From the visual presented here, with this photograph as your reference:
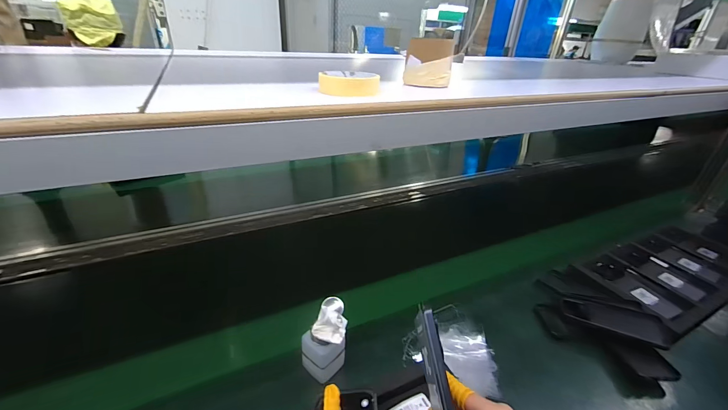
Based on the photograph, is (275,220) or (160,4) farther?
(160,4)

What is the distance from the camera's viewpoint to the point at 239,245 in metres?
0.836

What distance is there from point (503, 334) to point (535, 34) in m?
2.415

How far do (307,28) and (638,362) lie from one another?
2504 millimetres

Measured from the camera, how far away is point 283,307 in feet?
2.866

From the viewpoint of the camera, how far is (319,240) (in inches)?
36.05

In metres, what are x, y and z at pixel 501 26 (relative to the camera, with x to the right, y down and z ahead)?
(0.856, -1.116, 1.956)

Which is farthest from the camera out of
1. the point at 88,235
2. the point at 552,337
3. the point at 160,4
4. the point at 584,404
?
the point at 160,4

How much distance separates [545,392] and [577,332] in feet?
0.529

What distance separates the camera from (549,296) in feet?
2.242

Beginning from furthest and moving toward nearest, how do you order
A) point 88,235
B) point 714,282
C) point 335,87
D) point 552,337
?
point 88,235, point 714,282, point 552,337, point 335,87

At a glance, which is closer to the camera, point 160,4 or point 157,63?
point 157,63

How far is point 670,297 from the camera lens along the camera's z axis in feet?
2.236

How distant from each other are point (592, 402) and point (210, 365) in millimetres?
789

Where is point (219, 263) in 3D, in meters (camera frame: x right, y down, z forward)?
(-0.371, 0.149, 0.807)

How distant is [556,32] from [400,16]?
1.132 metres

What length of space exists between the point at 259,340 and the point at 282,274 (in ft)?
0.589

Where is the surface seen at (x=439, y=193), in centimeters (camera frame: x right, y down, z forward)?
(26.1, -3.8, 108.2)

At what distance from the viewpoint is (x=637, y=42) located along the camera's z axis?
157.4cm

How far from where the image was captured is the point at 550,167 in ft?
4.551

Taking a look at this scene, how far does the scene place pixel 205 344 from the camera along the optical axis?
76.1cm

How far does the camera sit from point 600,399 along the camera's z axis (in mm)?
513

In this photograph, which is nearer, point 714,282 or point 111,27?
point 714,282
